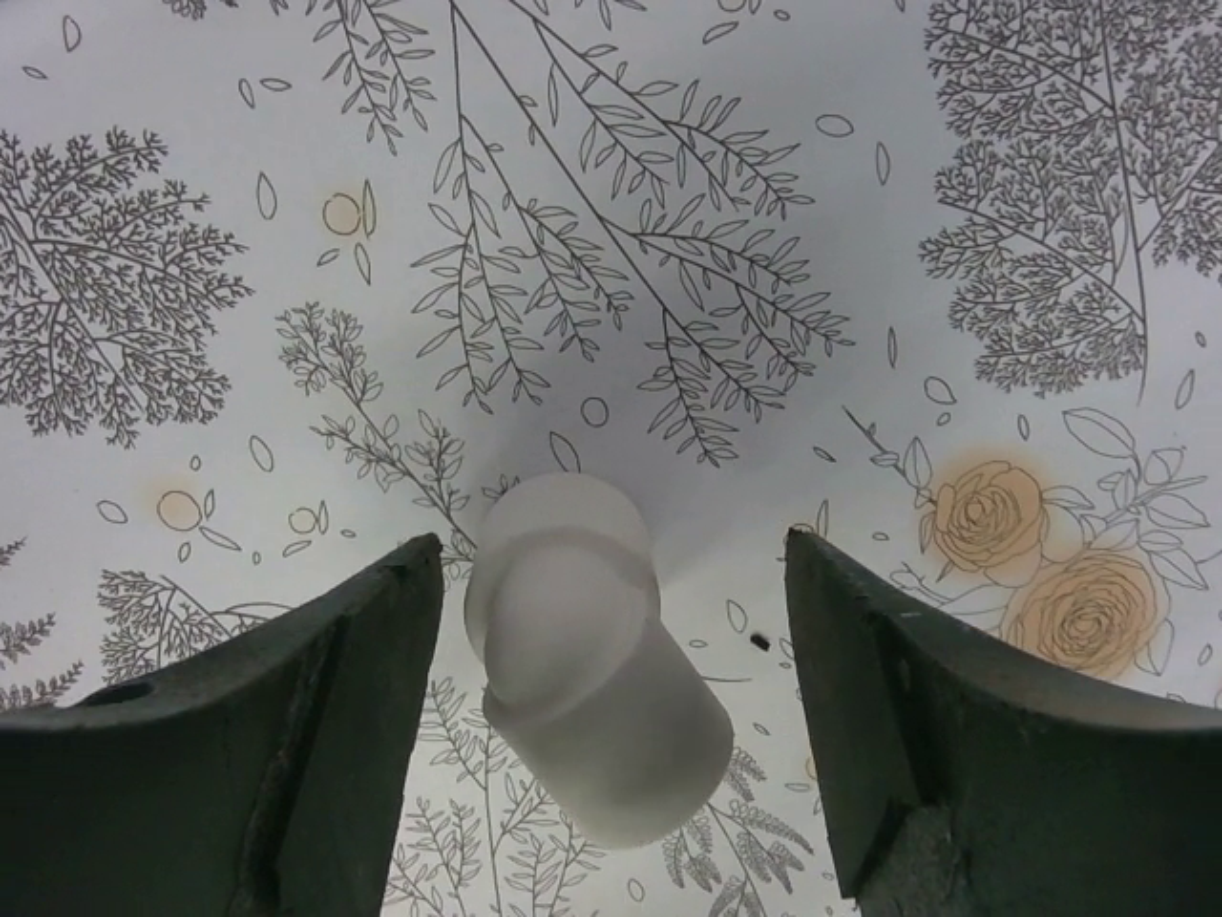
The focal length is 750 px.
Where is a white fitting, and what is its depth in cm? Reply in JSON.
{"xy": [596, 698], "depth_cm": 11.6}
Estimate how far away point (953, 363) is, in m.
0.160
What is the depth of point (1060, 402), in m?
0.164
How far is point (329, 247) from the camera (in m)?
0.144
